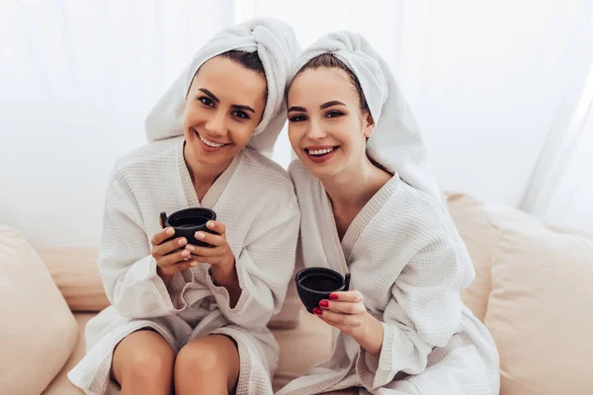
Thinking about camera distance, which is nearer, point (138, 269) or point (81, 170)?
point (138, 269)

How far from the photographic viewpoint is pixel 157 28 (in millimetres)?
1773

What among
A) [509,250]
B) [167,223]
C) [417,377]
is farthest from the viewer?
[509,250]

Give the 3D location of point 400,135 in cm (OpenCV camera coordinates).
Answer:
(28, -17, 132)

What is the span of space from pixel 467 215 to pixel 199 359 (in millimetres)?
1112

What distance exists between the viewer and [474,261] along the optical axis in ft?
5.52

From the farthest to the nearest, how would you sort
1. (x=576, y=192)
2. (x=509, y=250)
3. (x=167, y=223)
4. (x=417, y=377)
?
(x=576, y=192)
(x=509, y=250)
(x=417, y=377)
(x=167, y=223)

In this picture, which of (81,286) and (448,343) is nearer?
(448,343)

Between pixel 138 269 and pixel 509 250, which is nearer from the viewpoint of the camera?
pixel 138 269

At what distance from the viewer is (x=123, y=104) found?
6.27 feet

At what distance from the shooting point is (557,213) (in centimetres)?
197

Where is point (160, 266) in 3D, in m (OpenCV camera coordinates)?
(-0.31, 0.16, 1.12)

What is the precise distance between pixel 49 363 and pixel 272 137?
0.89 meters

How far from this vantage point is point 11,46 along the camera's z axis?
71.7 inches

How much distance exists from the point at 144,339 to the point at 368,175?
71 cm

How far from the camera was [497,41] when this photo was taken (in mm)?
1807

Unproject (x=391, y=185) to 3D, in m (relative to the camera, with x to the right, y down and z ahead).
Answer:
(0.25, -0.03, 1.29)

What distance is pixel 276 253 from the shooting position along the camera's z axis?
1.38 m

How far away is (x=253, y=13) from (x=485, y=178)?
113 cm

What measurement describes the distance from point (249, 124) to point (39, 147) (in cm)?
118

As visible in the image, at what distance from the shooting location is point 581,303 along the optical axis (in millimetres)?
1413

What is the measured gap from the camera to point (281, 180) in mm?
1388

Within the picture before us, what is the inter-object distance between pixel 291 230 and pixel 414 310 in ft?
1.28
